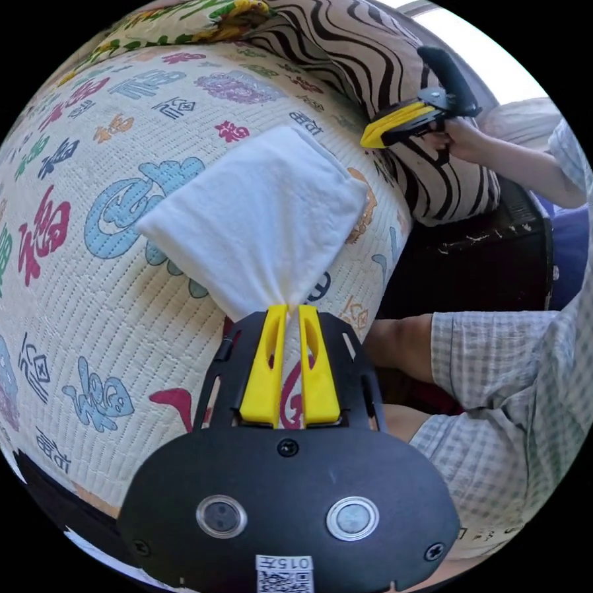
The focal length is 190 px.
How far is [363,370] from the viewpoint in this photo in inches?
2.99

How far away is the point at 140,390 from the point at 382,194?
46.4 centimetres

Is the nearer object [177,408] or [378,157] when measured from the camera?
[177,408]

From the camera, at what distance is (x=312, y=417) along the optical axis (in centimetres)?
5.9

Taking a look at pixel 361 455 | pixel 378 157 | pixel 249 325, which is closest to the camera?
pixel 361 455

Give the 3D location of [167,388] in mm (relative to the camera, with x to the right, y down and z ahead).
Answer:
(-120, 85, 134)

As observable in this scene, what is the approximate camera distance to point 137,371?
12.2 centimetres

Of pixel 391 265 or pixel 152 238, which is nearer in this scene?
pixel 152 238

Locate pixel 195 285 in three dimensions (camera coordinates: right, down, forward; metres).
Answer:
(-0.094, -0.011, 0.157)

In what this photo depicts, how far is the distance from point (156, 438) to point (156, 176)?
271 mm

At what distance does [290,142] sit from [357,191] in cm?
10.7

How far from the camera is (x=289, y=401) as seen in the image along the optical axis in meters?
0.184

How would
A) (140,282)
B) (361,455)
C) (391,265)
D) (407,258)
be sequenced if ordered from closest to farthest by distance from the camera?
1. (361,455)
2. (140,282)
3. (391,265)
4. (407,258)

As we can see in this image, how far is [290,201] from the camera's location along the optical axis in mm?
167

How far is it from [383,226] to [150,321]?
0.347 m

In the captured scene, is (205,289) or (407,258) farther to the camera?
(407,258)

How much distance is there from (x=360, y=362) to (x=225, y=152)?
0.254 metres

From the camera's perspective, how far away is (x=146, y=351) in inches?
5.08

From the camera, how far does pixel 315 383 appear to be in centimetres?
7.1

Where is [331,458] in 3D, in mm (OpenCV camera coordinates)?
(10, 47, 41)

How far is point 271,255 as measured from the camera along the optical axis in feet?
0.533

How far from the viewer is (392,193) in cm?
33.4

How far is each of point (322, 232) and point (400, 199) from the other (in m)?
0.306
